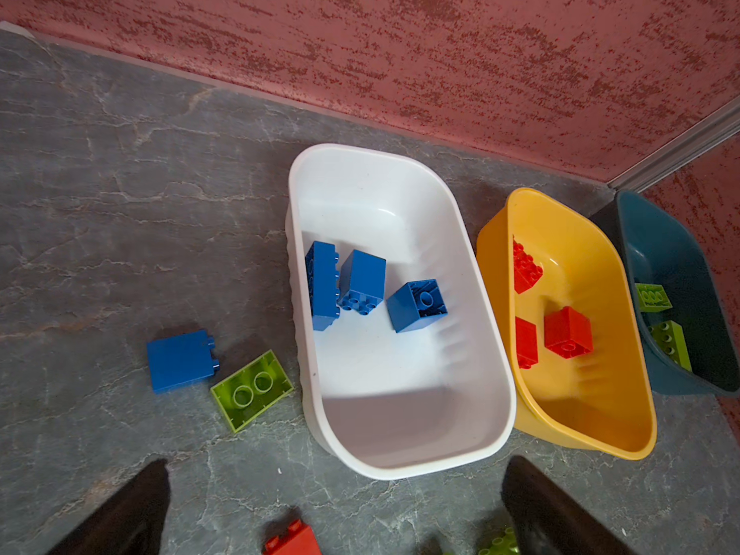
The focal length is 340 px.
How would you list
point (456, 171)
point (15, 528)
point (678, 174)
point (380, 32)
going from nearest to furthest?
point (15, 528) < point (380, 32) < point (456, 171) < point (678, 174)

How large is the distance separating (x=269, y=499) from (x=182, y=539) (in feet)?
0.18

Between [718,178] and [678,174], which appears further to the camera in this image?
[678,174]

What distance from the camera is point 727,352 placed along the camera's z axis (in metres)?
0.45

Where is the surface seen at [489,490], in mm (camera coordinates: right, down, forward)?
(101, 172, 301)

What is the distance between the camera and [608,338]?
0.39 metres

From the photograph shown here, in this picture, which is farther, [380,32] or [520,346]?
[380,32]

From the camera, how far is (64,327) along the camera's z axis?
0.682ft

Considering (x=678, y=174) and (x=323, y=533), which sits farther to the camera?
(x=678, y=174)

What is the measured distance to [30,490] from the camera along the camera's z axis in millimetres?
171

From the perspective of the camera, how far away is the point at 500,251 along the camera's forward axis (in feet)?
1.17

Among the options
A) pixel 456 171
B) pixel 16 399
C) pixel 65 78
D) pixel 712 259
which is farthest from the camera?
pixel 712 259

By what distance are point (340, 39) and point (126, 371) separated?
1.177ft

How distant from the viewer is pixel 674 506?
0.39 m

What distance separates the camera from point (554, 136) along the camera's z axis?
1.825 ft

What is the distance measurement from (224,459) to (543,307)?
37.8 cm

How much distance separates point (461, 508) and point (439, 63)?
0.43m

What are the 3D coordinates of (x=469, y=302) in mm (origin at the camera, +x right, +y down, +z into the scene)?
(85, 21, 308)

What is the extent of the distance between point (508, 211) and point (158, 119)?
35.4 cm

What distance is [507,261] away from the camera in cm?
33.3

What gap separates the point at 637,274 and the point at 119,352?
0.66 meters

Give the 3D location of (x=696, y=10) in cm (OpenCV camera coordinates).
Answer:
(35.7, -27.5, 41.8)

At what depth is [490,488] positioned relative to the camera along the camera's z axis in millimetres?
302
